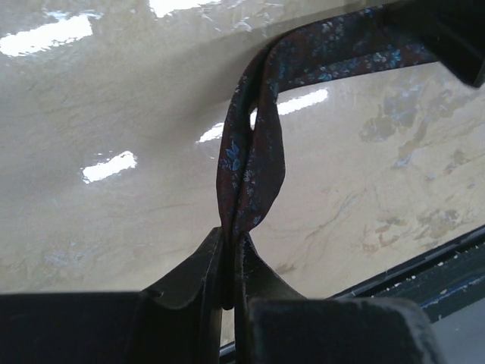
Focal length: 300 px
From the fingertips, the distance to the patterned fabric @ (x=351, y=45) comes to 16.7 centimetres.
